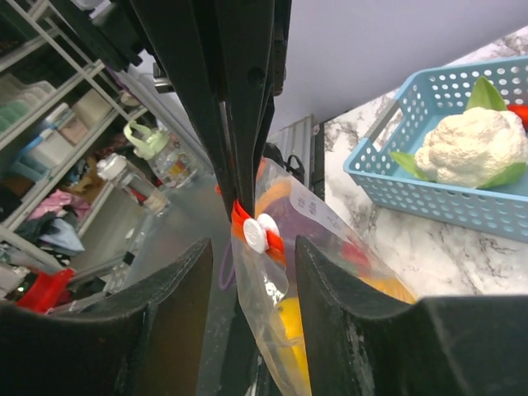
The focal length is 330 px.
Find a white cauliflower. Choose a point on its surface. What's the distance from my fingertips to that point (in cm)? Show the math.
Where the fingertips would meet: at (252, 242), depth: about 14.9 cm
White cauliflower: at (472, 144), depth: about 34.5 cm
Forward = object depth - fingertip depth = 34.5 - 14.9 = 19.6 cm
Right of the fingertips: about 22.8 cm
Down from the fingertips: about -7.9 cm
Total distance = sqrt(forward^2 + right^2 + down^2) = sqrt(19.6^2 + 22.8^2 + (-7.9)^2) = 31.1 cm
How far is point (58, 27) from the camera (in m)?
2.193
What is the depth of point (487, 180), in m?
0.347
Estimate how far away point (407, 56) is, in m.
0.650
